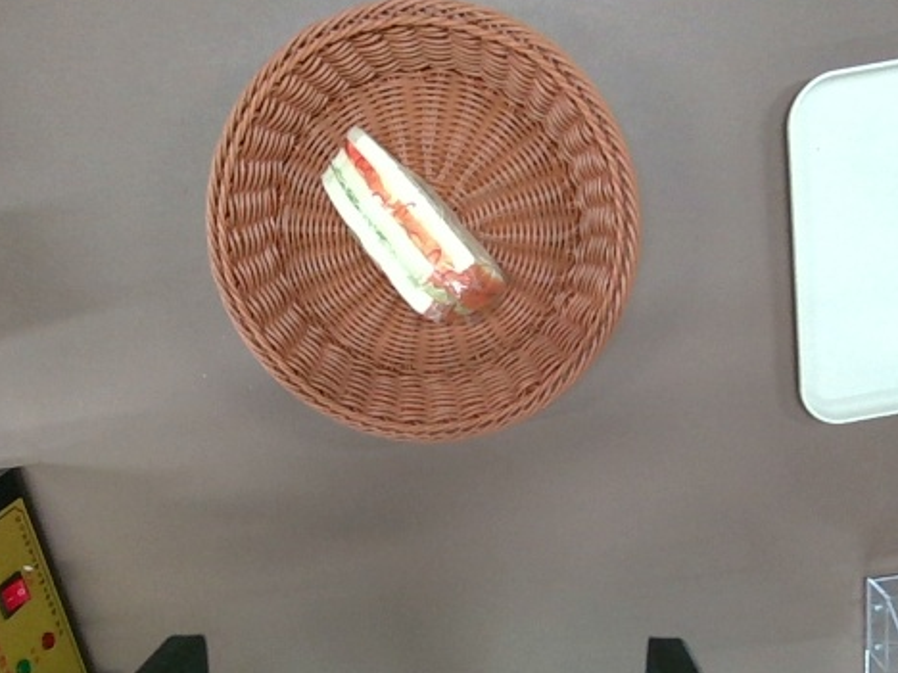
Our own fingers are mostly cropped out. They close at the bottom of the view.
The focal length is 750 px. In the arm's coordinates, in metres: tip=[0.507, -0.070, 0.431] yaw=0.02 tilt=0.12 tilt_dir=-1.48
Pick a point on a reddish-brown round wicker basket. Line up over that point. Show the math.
Reddish-brown round wicker basket: at (455, 85)
Where the gripper would land: (464, 325)
Error right in the image ≈ -0.004 m
Error up in the image ≈ 0.168 m
Image right, in the arm's axes = (cos(yaw), sin(yaw)) = (cos(0.02), sin(0.02)) = (1.000, 0.020)
Image up, in the arm's axes = (-sin(yaw), cos(yaw)) = (-0.020, 1.000)
Move = error right × image right + error up × image up = -0.004 × (1.000, 0.020) + 0.168 × (-0.020, 1.000) = (-0.007, 0.168) m
New position = tip + move = (0.507, -0.070) + (-0.007, 0.168) = (0.500, 0.098) m
Length of the move = √((-0.007)² + 0.168²) = 0.168 m
Lined up already (within 0.02 m)? 0.168 ≥ 0.02, so no
